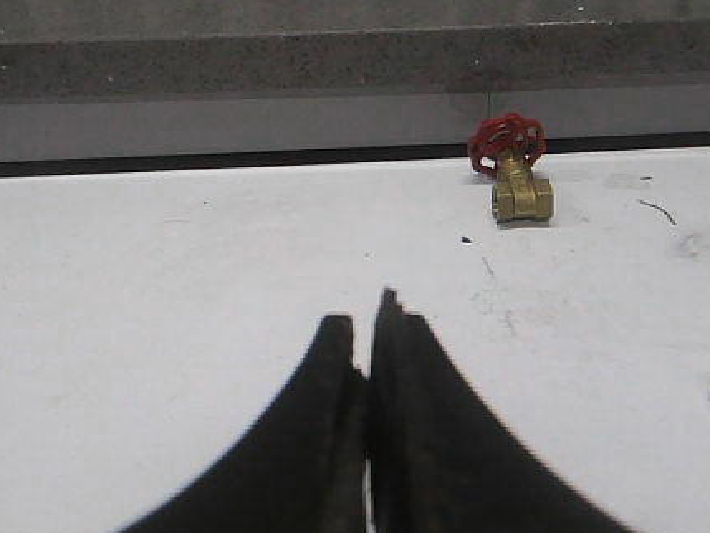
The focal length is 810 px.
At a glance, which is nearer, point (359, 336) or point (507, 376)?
point (507, 376)

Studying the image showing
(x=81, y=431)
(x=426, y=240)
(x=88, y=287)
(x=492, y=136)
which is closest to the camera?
(x=81, y=431)

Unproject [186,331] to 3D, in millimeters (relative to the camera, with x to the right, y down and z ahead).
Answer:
(-85, 32, 418)

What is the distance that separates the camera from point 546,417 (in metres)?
0.36

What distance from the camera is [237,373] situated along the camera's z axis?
1.279 feet

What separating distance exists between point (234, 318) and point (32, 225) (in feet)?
0.57

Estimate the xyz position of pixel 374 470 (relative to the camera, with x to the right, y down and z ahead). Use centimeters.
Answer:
(0.3, 2.6, 10.7)

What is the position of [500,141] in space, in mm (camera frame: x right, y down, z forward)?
(95, -82, 524)

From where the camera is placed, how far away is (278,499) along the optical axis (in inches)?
2.95

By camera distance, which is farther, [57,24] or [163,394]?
[57,24]

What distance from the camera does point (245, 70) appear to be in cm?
54.0

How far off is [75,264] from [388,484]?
417mm

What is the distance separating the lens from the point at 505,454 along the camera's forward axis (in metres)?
0.08

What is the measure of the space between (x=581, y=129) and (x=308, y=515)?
0.55m

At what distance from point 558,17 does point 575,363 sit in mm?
266

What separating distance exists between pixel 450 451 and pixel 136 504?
27.2 cm

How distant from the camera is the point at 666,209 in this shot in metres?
0.51

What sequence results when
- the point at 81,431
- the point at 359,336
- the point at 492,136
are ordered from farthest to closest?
the point at 492,136, the point at 359,336, the point at 81,431

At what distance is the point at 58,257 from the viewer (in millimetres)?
483

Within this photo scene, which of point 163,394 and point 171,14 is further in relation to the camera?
point 171,14

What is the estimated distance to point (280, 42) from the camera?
1.734ft

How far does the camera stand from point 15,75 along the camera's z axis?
1.773 ft

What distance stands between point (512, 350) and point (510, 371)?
1.6 cm
